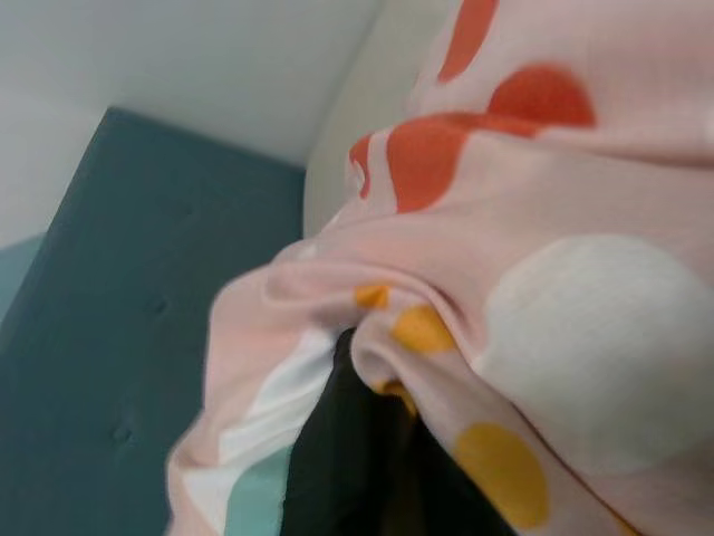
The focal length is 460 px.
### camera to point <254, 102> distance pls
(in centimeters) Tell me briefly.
Relative to the camera, point <254, 102> sits at a depth of 94.6 cm.

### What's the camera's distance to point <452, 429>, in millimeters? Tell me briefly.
Seen from the camera, point <452, 429> lies at a depth of 64 mm.

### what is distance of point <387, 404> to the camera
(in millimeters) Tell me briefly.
Point <387, 404> has a depth from the camera of 66 mm.

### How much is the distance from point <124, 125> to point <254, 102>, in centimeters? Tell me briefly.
The estimated distance from point <254, 102> to point <124, 125> is 28.5 cm.

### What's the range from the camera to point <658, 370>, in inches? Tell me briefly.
The estimated depth of point <658, 370> from the camera is 2.7 in.

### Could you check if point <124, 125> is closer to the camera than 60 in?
yes

